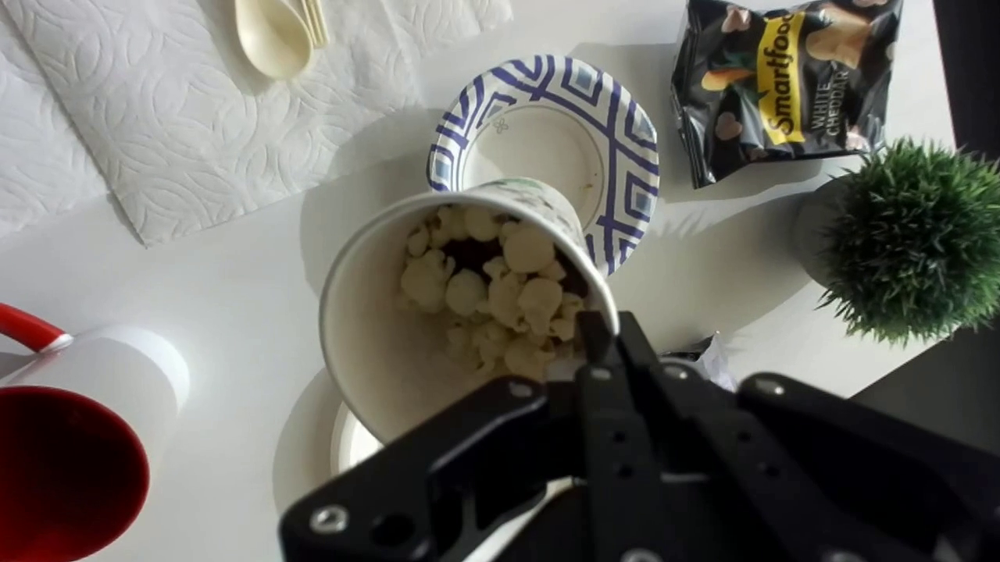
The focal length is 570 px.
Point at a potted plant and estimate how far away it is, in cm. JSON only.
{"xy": [897, 225], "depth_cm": 34.4}
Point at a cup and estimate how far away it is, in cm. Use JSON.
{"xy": [401, 381], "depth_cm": 19.5}
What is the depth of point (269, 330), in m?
0.363
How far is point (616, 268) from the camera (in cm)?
37.5
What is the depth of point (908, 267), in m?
0.344
